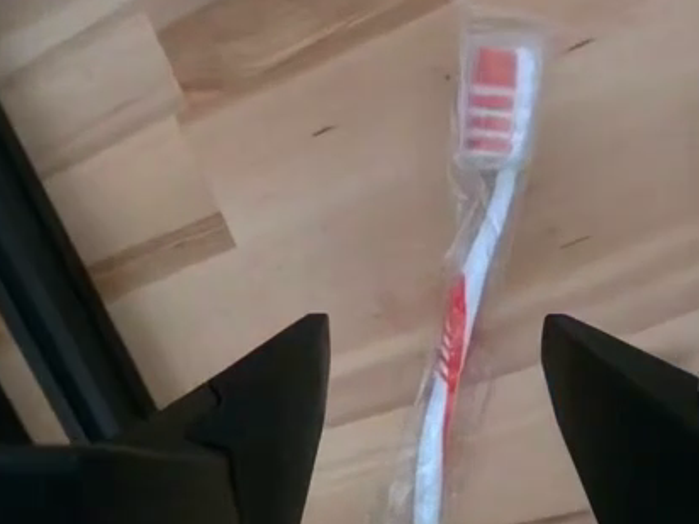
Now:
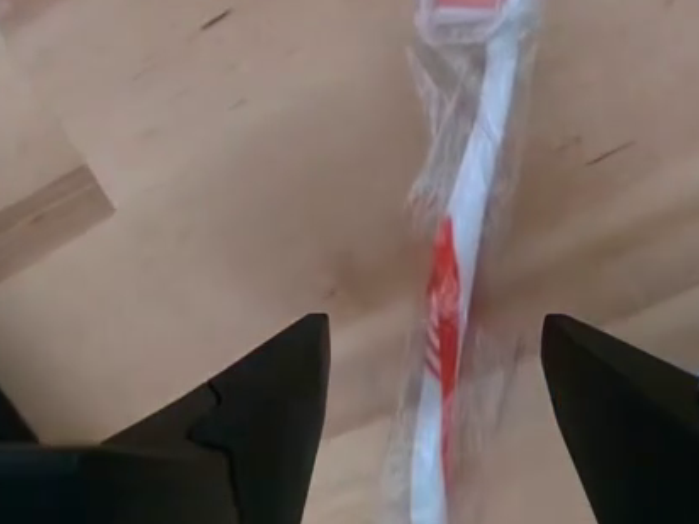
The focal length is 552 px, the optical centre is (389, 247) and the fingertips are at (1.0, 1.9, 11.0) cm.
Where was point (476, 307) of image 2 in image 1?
[475, 335]
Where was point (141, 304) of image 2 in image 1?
[243, 310]
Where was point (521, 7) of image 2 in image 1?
[520, 156]
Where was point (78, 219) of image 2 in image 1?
[209, 248]
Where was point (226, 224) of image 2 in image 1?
[311, 263]
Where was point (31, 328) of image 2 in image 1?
[162, 318]
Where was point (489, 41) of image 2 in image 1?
[497, 173]
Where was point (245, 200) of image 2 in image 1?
[326, 249]
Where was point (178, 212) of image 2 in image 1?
[280, 252]
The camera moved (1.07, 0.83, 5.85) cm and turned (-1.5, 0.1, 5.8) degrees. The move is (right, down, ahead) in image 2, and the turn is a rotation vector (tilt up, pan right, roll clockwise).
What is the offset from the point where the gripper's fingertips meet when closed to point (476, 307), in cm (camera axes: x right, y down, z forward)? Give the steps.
Same point in image 1: (475, 335)
Lens distortion: small
Without the rotation = (475, 335) rotated by (1.5, -0.1, -5.8) degrees = (481, 311)
Disparity in x = 481 - 476 = 5 px, too small to triangulate
Depth ≈ 12.0 cm
Right of the camera = (x - centre x) * depth / focal length = (476 - 389) * 12.0 / 552 = 1.9 cm
Down from the camera = (y - centre y) * depth / focal length = (307 - 247) * 12.0 / 552 = 1.3 cm
From the fingertips = (right, down, depth) - fingertips = (1.9, 1.3, 12.0) - (1.0, 1.9, 11.0) = (0.9, -0.6, 1.0) cm
Is that point where the fingertips would close? maybe
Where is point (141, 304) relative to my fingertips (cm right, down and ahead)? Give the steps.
Same point in image 1: (243, 310)
Lens distortion: small
Without the rotation = (243, 310) rotated by (1.5, -0.1, -5.8) degrees = (249, 310)
Disparity in x = 249 - 141 = 108 px
Pixels from centre = 249 - 389 = -140 px
Depth = (focal length * move right - pixels from centre * move ahead) / disparity = (552 * 1.07 - (-140) * 5.85) / 108 = (590.64 - (-819)) / 108 = 1409.64 / 108 = 13.1 cm
Right of the camera = (x - centre x) * depth / focal length = (141 - 389) * 13.1 / 552 = -5.9 cm
Down from the camera = (y - centre y) * depth / focal length = (304 - 247) * 13.1 / 552 = 1.4 cm
From the fingertips = (right, down, depth) - fingertips = (-5.9, 1.4, 13.1) - (1.0, 1.9, 11.0) = (-6.9, -0.5, 2.1) cm
Is that point where the fingertips would close? no
